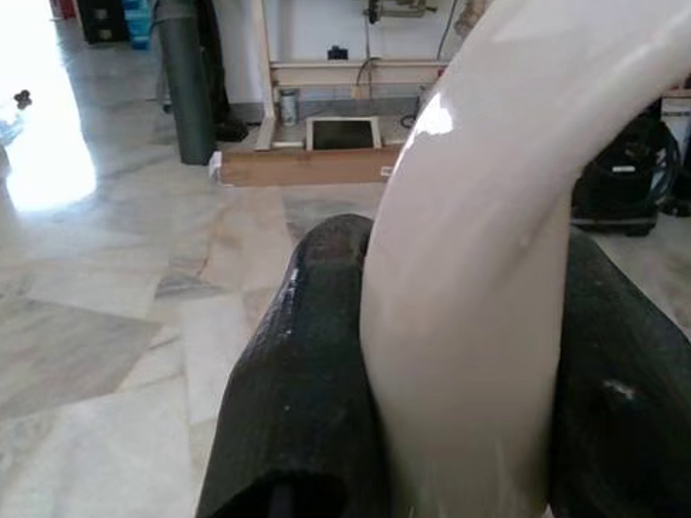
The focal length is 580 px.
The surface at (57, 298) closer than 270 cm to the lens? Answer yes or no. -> Yes
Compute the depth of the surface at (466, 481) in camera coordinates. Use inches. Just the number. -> 2.5
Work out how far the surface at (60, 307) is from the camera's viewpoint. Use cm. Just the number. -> 117.3
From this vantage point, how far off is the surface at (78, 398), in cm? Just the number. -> 96.8
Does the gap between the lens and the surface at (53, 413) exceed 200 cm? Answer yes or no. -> No
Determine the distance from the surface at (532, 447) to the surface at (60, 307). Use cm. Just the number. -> 126.1
